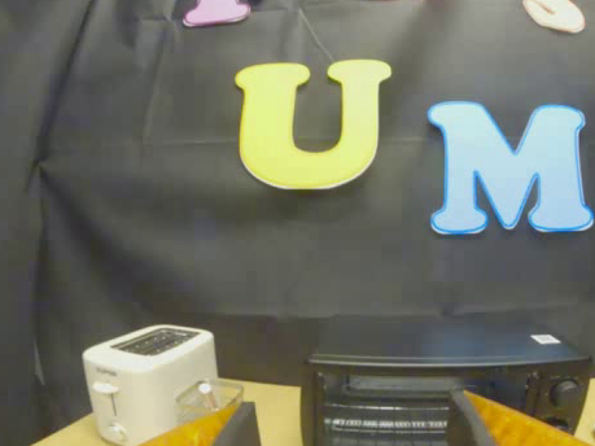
Operator: Where along the depth axis is the white toaster near 148,379, counting from the camera?
Robot: about 517 mm
Operator: Find the distance between the point at 205,394 and the white toaster near 148,379.
Robot: about 133 mm
Operator: Determine the distance from the point at 167,278 to the point at 471,246.
Robot: about 697 mm
